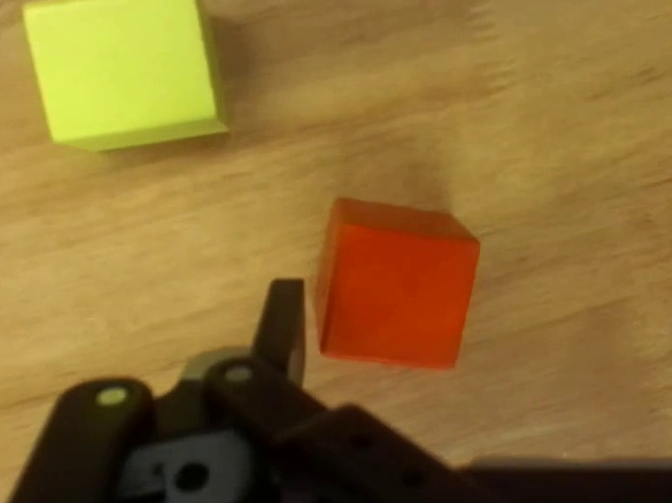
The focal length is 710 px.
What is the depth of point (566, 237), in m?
0.19
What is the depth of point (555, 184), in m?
0.19
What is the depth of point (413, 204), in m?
0.19
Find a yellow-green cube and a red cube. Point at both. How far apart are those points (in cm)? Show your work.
Yellow-green cube: pixel (126, 66), depth ≈ 14.3 cm
Red cube: pixel (399, 291), depth ≈ 16.1 cm
Difference in the image plane ≈ 7.3 cm
Depth difference = 16.1 - 14.3 = 1.8 cm
Total distance = √(difference in the image plane² + depth difference²) = √(7.3² + 1.8²) = 7.5 cm
